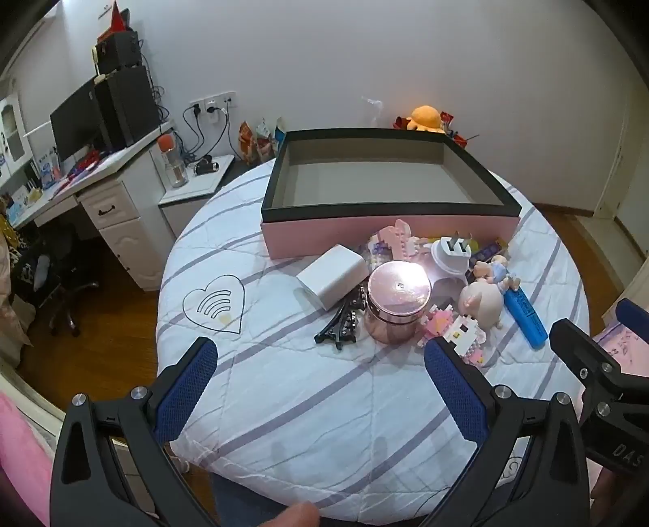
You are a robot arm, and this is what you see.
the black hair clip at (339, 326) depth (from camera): 18.8 cm
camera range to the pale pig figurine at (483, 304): 16.1 cm
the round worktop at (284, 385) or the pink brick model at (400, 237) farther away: the pink brick model
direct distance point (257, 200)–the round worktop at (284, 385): 25.2 cm
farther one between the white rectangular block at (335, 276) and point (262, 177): point (262, 177)
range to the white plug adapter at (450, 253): 17.9 cm
